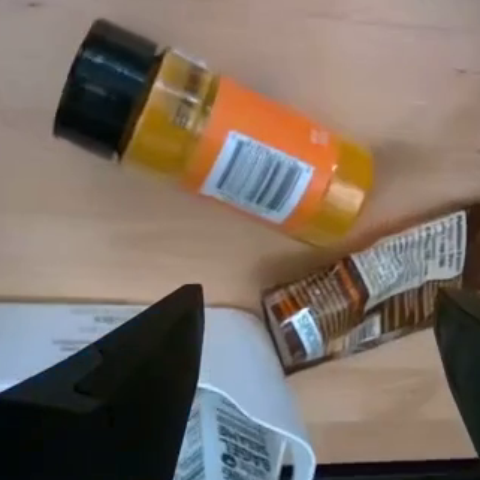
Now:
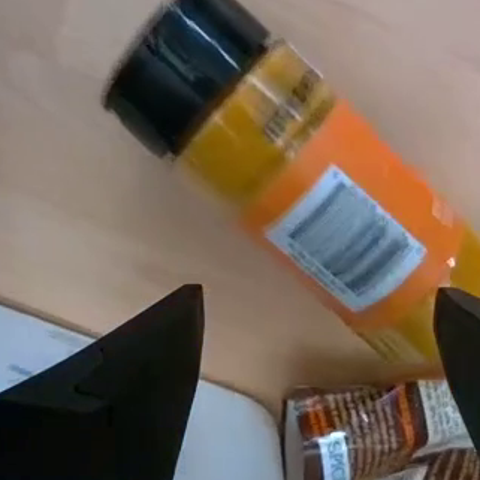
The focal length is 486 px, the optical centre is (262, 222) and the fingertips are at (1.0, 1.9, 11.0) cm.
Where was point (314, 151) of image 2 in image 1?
[216, 123]
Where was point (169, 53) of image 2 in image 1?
[91, 86]
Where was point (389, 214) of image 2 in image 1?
[280, 151]
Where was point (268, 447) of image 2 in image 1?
[262, 344]
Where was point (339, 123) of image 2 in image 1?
[227, 96]
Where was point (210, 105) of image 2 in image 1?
[134, 114]
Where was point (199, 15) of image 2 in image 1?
[101, 51]
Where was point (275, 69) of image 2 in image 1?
[170, 72]
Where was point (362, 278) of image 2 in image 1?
[276, 199]
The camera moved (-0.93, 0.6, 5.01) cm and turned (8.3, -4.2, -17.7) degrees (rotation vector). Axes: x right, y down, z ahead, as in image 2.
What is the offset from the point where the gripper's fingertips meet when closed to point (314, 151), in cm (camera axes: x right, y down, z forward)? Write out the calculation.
In image 1: (216, 123)
Lens distortion: small
Corrected for the turn = (216, 123) rotated by (-8.3, 4.2, 17.7) degrees = (273, 190)
Parallax in x = 273 - 314 = -41 px
Pixels from centre = 273 - 262 = 11 px
Depth = (focal length * move right - pixels from centre * move ahead) / parallax = (486 * (-0.93) - 11 * 5.01) / (-41) = (-451.98 - 55.11) / (-41) = -507.09 / (-41) = 12.4 cm
Right of the camera = (x - centre x) * depth / focal length = (314 - 262) * 12.4 / 486 = 1.3 cm
Down from the camera = (y - centre y) * depth / focal length = (151 - 222) * 12.4 / 486 = -1.8 cm
From the fingertips = (right, down, depth) - fingertips = (1.3, -1.8, 12.4) - (1.0, 1.9, 11.0) = (0.3, -3.7, 1.4) cm
Would closing now pinch that exact spot? no
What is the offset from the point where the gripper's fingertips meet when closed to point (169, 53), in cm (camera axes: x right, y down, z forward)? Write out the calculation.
In image 1: (91, 86)
Lens distortion: small
Corrected for the turn = (91, 86) rotated by (-8.3, 4.2, 17.7) degrees = (171, 123)
Parallax in y = 123 - 53 = 70 px
Pixels from centre = 123 - 222 = -99 px
Depth = (focal length * move down - pixels from centre * move ahead) / parallax = (486 * 0.6 - (-99) * 5.01) / 70 = (291.6 - (-495.99)) / 70 = 787.59 / 70 = 11.3 cm
Right of the camera = (x - centre x) * depth / focal length = (169 - 262) * 11.3 / 486 = -2.2 cm
Down from the camera = (y - centre y) * depth / focal length = (53 - 222) * 11.3 / 486 = -3.9 cm
From the fingertips = (right, down, depth) - fingertips = (-2.2, -3.9, 11.3) - (1.0, 1.9, 11.0) = (-3.2, -5.8, 0.3) cm
Would closing now pinch that exact spot? no
